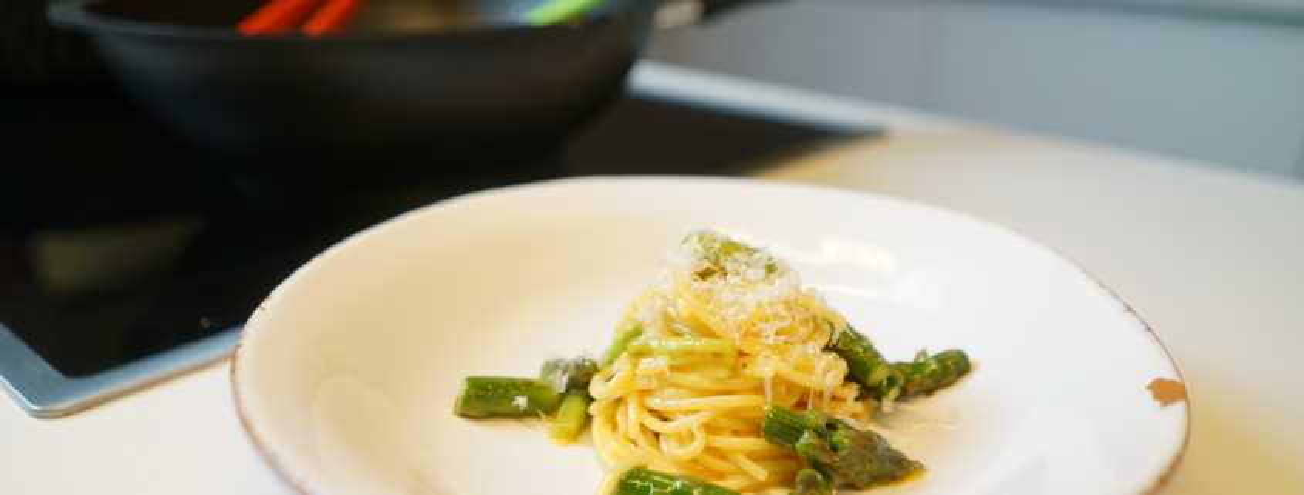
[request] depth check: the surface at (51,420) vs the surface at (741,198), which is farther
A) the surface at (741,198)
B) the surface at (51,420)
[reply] A
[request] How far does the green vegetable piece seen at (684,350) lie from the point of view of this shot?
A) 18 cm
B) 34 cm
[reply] B
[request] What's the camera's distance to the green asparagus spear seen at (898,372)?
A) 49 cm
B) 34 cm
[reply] B
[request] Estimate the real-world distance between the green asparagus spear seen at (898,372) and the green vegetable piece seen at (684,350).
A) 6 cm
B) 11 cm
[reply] A
